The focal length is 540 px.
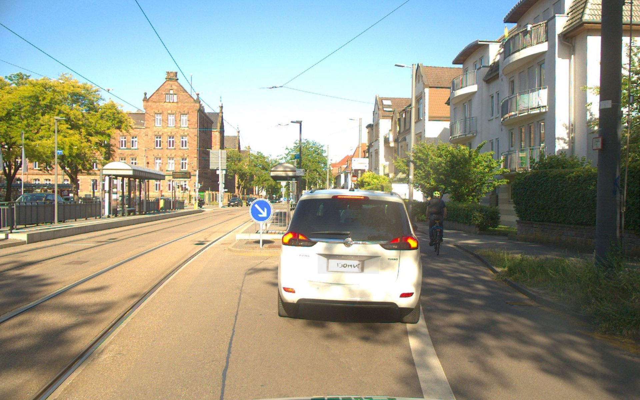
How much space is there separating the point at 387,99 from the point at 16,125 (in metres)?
41.9

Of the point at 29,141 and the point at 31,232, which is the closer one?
the point at 31,232

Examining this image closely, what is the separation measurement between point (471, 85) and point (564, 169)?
23.2 metres

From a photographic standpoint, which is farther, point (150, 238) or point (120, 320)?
point (150, 238)

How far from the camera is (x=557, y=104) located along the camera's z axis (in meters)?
25.0

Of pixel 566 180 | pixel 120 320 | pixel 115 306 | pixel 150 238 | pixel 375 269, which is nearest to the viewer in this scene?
pixel 375 269

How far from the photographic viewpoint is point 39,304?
307 inches

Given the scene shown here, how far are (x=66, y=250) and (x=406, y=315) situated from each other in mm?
12159

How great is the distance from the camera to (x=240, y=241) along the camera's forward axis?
16.9 metres

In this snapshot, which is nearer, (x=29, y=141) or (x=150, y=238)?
(x=150, y=238)

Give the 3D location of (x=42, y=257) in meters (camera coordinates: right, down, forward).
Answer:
(-7.30, 1.48, 13.88)

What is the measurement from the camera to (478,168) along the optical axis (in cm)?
2983

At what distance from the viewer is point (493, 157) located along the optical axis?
111 ft

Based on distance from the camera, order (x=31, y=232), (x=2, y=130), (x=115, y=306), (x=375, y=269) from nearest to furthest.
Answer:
(x=375, y=269) → (x=115, y=306) → (x=31, y=232) → (x=2, y=130)

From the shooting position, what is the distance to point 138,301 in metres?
7.97

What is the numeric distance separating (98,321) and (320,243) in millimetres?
2953

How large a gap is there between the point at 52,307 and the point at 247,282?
10.7 ft

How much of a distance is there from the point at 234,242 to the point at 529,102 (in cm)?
1672

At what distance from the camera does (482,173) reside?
28.5 m

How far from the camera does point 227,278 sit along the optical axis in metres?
10.3

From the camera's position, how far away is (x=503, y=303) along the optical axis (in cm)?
833

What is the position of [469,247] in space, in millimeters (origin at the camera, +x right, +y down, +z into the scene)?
(4585, 1533, 17100)

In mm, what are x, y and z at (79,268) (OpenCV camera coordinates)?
(-5220, 1461, 11440)
